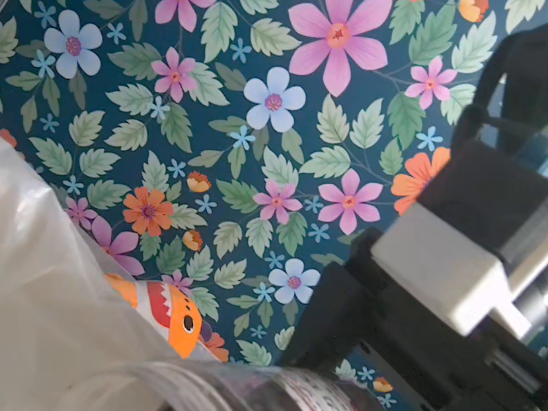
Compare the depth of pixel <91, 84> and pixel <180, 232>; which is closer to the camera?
pixel <91, 84>
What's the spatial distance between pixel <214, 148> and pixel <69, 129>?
~0.224 meters
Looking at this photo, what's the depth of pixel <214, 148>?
~0.662 meters
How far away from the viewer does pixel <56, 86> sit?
~0.618 meters
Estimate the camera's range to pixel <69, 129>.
~0.643 meters
